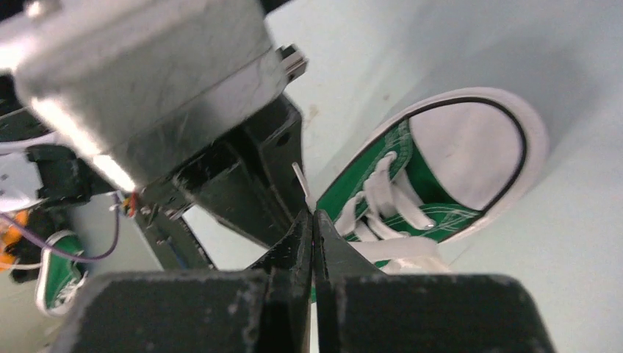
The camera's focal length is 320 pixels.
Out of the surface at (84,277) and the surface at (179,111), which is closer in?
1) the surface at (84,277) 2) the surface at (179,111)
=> 2
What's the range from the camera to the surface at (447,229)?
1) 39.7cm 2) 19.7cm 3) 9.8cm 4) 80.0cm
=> 2
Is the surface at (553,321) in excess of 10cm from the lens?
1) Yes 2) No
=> 1
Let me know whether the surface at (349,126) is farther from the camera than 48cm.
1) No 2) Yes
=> 1
